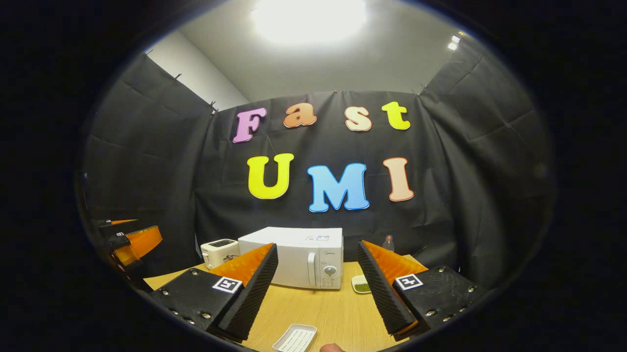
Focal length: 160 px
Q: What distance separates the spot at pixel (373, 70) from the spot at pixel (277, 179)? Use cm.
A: 217.4
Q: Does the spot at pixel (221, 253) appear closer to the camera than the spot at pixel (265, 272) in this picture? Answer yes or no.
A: no
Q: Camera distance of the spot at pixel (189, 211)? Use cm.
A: 91.1
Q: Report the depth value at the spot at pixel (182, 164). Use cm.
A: 92.1
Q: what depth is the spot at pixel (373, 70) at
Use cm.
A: 161.9
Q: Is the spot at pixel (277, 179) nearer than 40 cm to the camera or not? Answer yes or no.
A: no
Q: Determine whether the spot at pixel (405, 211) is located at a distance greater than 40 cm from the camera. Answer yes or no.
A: yes
